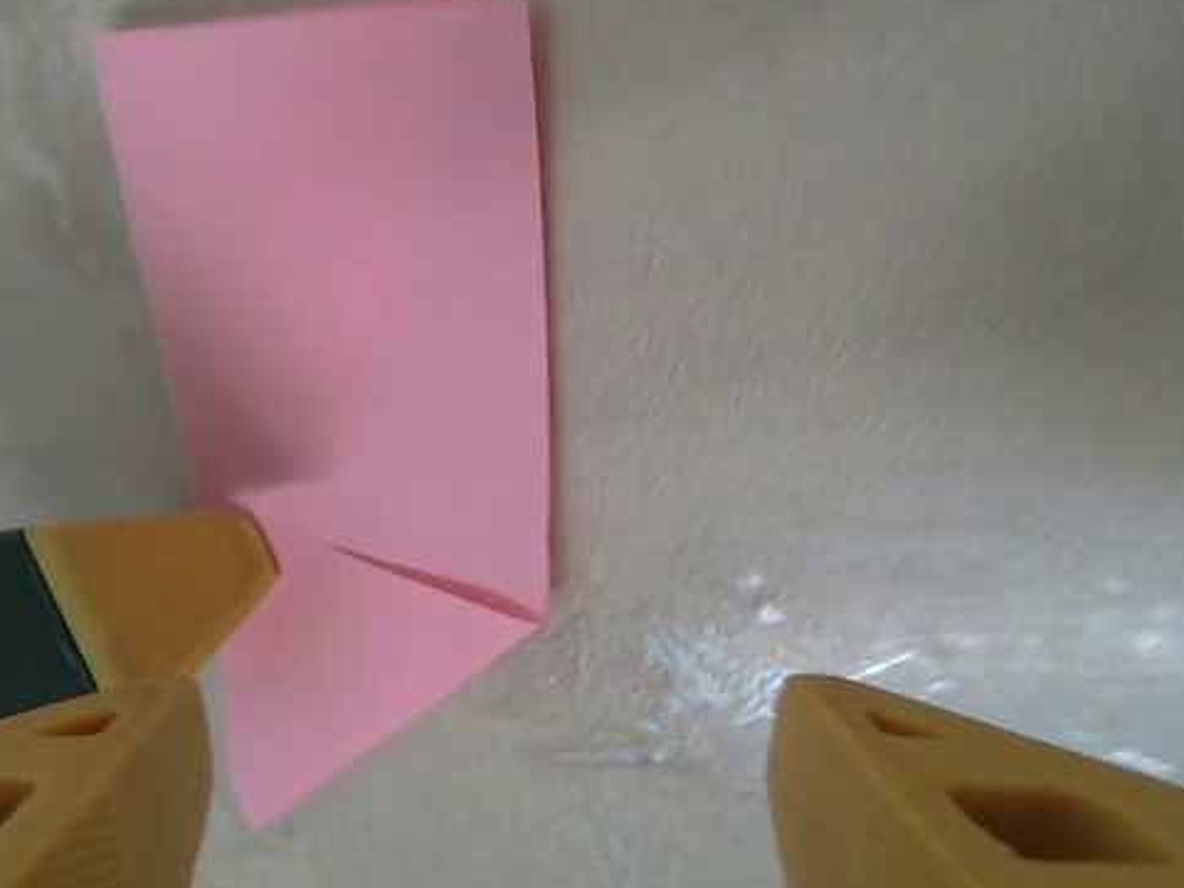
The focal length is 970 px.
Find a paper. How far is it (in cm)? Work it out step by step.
Position in the image: (329, 168)
Edges: (307, 13), (438, 699)
Span in the image = √((438 − 307)² + (699 − 13)²) = 698 px
True span ≈ 13.3 cm
Depth = focal length × true span / span in the image = 970 × 13.3 / 698 = 18.5 cm
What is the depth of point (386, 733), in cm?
21.0
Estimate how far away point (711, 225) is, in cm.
13.4
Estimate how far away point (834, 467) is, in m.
0.134
